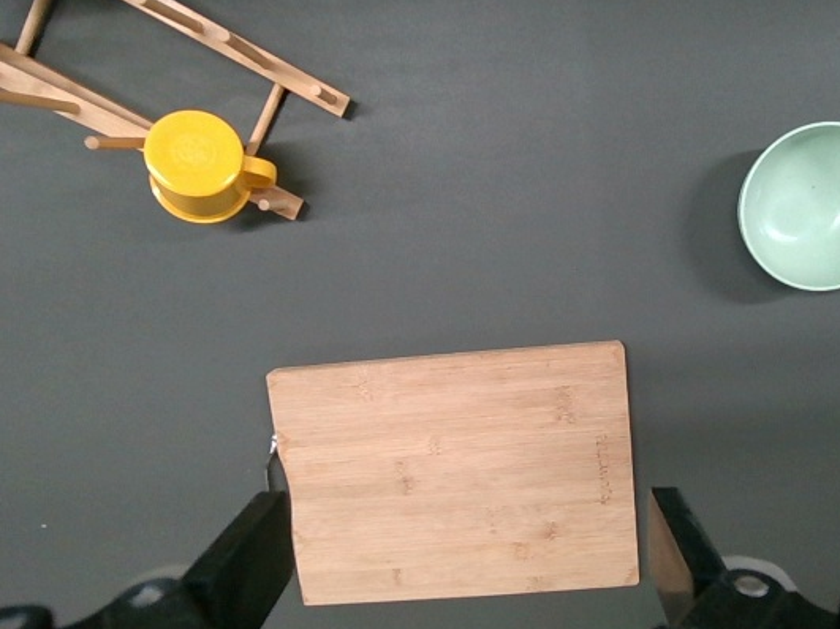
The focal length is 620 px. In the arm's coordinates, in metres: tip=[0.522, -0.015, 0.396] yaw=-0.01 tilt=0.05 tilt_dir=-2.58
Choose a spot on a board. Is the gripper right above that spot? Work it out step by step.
Board: at (459, 473)
Going straight down, the gripper lands at: (520, 314)
Error right in the image ≈ -0.060 m
Error up in the image ≈ -0.148 m
Image right, in the arm's axes = (cos(yaw), sin(yaw)) = (cos(-0.01), sin(-0.01)) = (1.000, -0.010)
Image up, in the arm's axes = (-sin(yaw), cos(yaw)) = (0.010, 1.000)
Move = error right × image right + error up × image up = -0.060 × (1.000, -0.010) + (-0.148) × (0.010, 1.000) = (-0.061, -0.147) m
Goal = tip + move = (0.522, -0.015) + (-0.061, -0.147) = (0.461, -0.162) m
Distance to move = √((-0.061)² + (-0.147)²) = 0.159 m
Lined up (within 0.02 m)? 0.159 ≥ 0.02, so no
